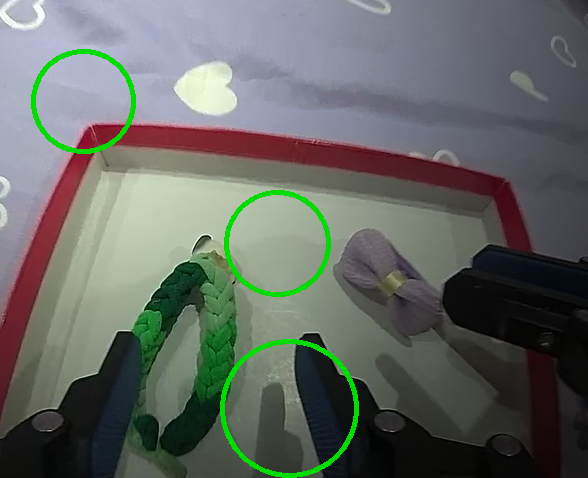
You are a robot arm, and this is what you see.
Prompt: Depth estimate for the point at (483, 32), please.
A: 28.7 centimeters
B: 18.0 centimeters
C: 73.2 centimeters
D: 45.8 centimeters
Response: A

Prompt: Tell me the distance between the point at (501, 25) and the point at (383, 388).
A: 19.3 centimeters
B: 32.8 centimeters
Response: B

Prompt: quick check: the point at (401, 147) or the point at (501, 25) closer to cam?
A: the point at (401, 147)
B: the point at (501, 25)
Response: A

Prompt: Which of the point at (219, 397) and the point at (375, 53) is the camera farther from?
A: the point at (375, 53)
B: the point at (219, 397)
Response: A

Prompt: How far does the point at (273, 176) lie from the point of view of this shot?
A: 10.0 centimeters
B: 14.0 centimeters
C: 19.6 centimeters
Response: C

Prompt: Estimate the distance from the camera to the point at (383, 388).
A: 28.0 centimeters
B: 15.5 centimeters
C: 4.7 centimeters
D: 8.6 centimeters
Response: B

